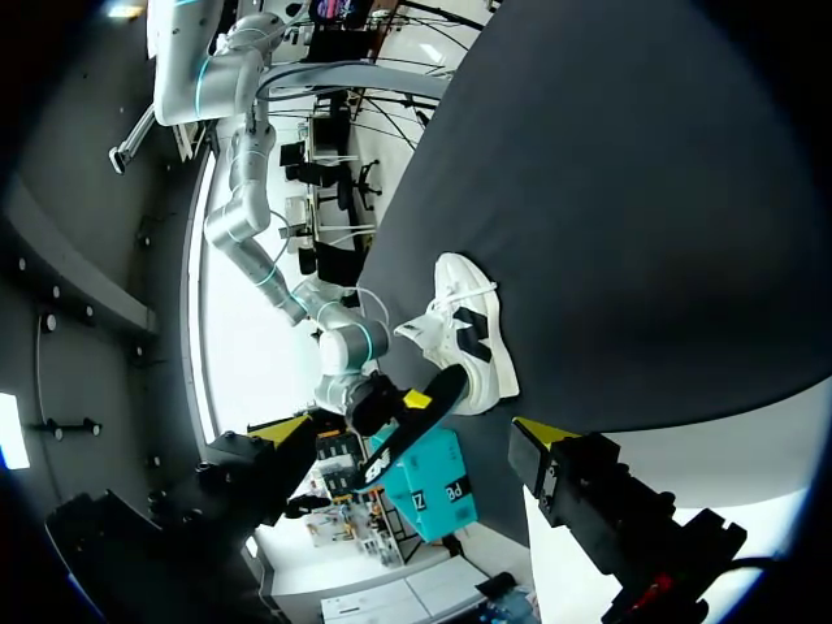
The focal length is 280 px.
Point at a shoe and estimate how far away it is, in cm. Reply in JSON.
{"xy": [458, 332], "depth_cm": 42.7}
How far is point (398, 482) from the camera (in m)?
0.920
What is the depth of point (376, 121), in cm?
288.5
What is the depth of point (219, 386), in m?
2.746
